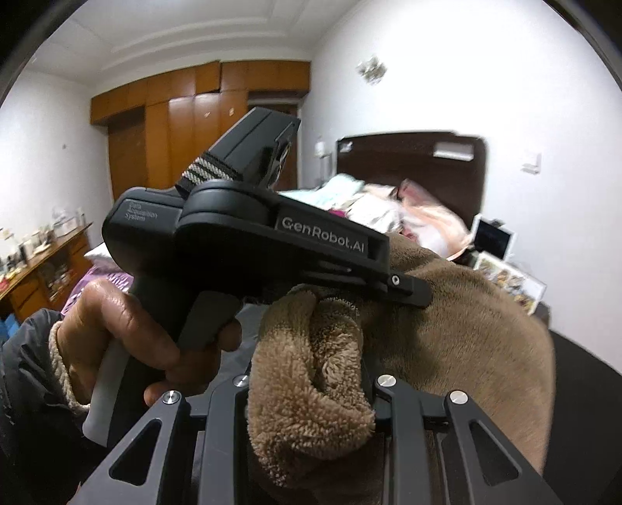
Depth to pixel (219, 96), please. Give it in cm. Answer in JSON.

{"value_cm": 238.1}

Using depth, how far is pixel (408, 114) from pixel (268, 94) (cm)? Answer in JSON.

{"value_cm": 251.2}

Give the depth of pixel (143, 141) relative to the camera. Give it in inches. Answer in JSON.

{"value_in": 94.3}

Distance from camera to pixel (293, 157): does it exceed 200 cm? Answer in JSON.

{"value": true}

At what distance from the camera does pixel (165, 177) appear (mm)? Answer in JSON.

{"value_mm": 2608}

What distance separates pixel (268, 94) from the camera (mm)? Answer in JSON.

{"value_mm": 2729}

